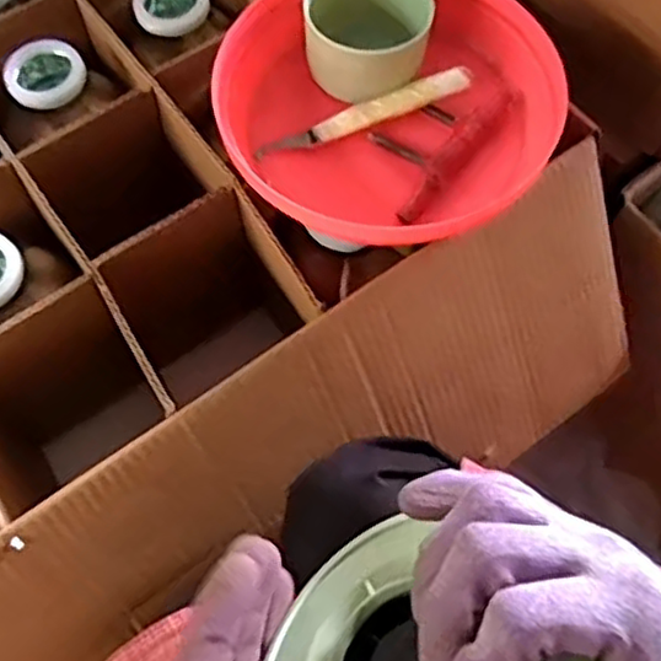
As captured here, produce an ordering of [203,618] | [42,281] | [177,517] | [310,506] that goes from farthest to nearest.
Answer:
[42,281]
[177,517]
[310,506]
[203,618]

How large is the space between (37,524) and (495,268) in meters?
0.333

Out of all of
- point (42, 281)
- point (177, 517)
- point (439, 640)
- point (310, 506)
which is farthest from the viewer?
point (42, 281)

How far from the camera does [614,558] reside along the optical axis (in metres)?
0.282

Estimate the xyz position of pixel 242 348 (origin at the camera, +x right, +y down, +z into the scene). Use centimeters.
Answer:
(-7.8, 1.5, 71.8)

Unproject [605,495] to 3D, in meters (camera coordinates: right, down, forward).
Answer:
(0.270, 0.162, 0.803)

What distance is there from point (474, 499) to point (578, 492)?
55.6 centimetres

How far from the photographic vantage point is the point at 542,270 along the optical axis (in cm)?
58.4

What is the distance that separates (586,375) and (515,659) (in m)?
0.426

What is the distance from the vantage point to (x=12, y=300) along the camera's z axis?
0.540 metres

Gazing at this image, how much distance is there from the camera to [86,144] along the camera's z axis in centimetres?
57.9

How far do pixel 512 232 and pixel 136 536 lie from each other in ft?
1.031

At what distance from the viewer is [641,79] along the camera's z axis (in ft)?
2.175

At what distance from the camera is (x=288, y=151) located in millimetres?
543

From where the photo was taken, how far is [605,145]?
0.715 metres

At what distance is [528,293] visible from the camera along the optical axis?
0.585 metres

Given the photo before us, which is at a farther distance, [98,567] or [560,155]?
[560,155]

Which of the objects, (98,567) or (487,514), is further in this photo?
(98,567)

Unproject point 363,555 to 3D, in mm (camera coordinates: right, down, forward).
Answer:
(14, 100, 366)

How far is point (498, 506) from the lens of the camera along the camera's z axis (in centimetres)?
30.2

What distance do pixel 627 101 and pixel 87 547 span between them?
0.557 metres

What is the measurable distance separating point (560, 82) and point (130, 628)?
0.447m

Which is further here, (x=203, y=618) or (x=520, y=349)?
(x=520, y=349)
